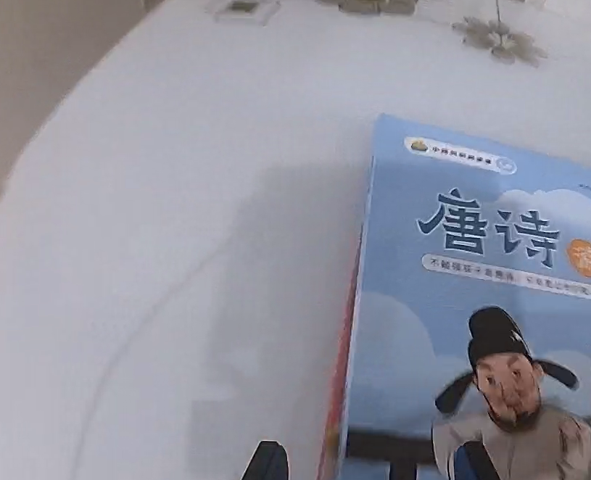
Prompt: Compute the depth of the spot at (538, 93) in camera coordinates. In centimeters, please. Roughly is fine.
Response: 26cm

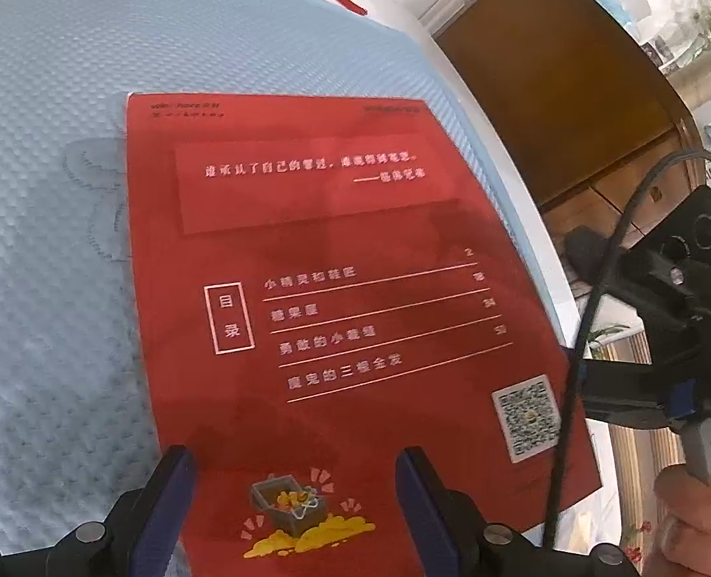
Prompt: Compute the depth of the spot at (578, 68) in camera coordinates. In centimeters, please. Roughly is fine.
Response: 41cm

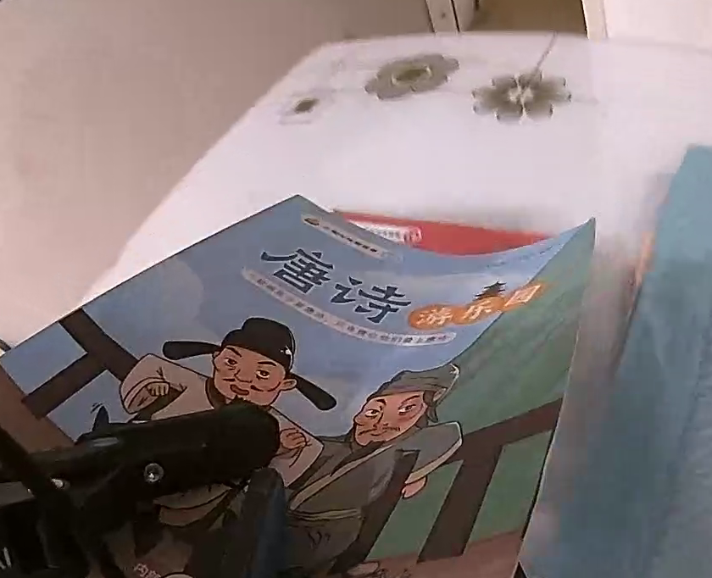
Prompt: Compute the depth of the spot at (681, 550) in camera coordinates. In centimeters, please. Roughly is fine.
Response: 14cm

